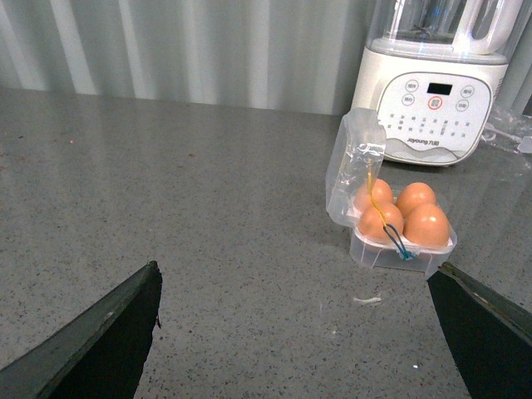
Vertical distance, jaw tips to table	6 in
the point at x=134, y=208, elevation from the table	0 in
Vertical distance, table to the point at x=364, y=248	1 in
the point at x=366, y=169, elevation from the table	4 in
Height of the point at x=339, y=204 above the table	2 in
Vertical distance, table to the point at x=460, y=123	3 in
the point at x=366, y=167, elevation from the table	4 in
